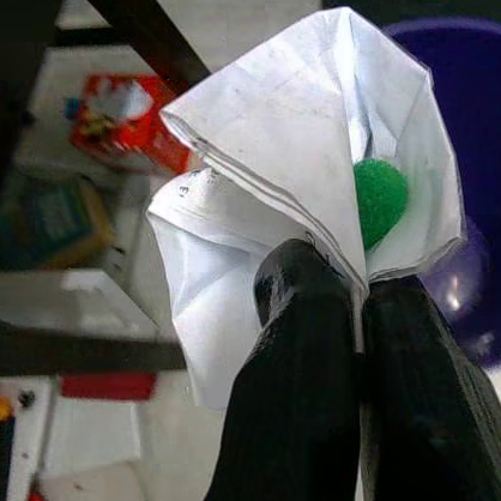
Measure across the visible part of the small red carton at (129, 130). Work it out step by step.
Physical span ≈ 14.0 cm
Opposite edges: (128, 170), (132, 74)
Span in the image = √((132 - 128)² + (170 - 74)²) = 96 px
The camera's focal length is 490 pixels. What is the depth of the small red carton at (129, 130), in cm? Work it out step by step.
Depth = focal length · physical span / span in the image = 490 · 14.0 / 96 = 71.5 cm
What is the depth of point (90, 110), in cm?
68.7
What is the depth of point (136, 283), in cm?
73.8
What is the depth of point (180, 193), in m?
0.119
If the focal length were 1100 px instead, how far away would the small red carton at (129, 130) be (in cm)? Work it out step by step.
Depth = focal length · physical span / span in the image = 1100 · 14.0 / 96 = 160.4 cm
